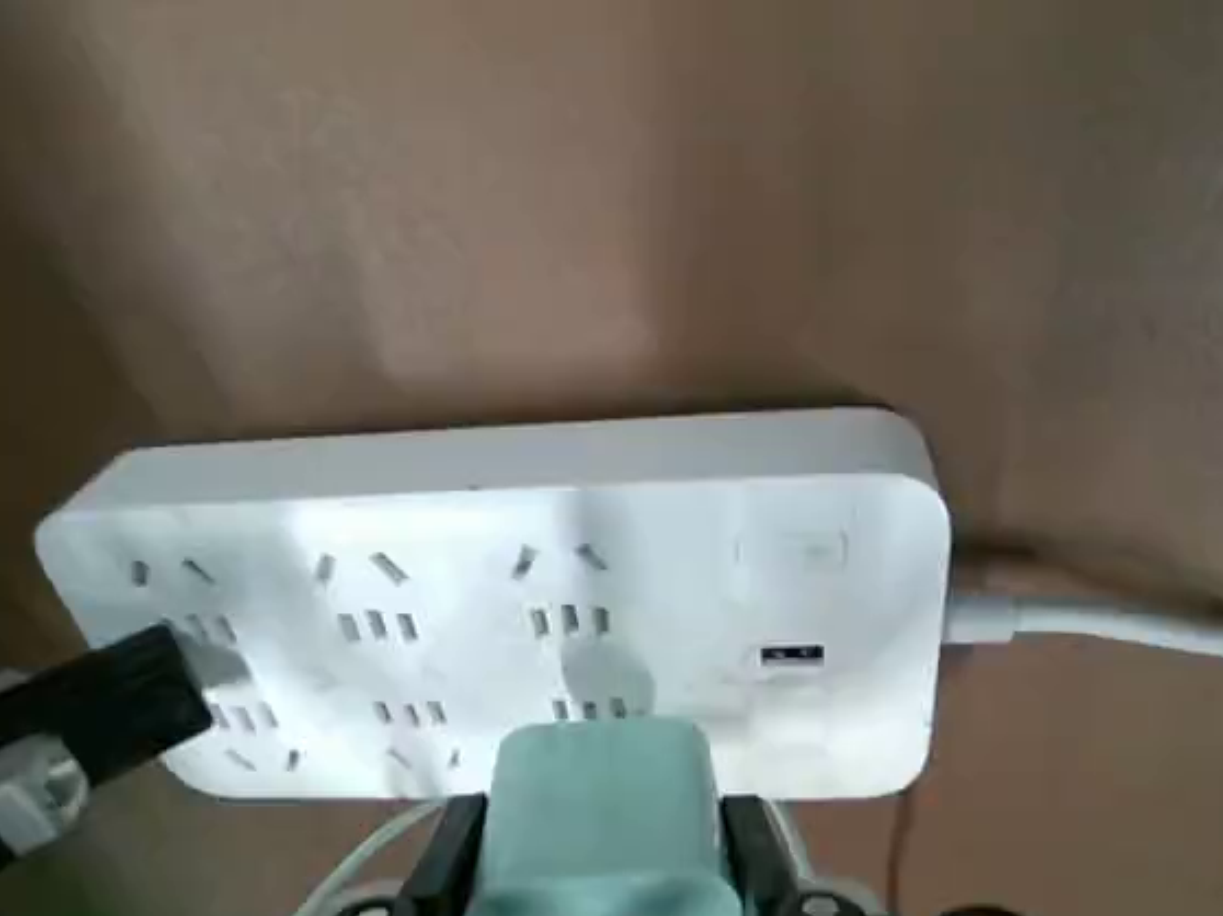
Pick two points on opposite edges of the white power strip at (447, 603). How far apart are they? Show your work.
True size ≈ 18.2 cm
Opposite edges: (64, 603), (945, 603)
Apparent size = 945 - 64 = 881 px
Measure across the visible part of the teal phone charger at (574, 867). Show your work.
True size ≈ 3.8 cm
Opposite edges: (475, 875), (725, 857)
Apparent size = sqrt((725 - 475)^2 + (875 - 857)^2) = 251 px
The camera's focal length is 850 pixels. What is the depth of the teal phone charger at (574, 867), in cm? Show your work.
Distance from the camera = focal length * true size / apparent size = 850 * 3.8 / 251 = 12.9 cm
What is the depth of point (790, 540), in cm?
15.6
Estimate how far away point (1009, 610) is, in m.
0.175
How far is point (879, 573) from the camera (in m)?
0.159
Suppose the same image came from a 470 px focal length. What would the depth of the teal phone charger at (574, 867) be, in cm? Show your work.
Distance from the camera = focal length * true size / apparent size = 470 * 3.8 / 251 = 7.1 cm
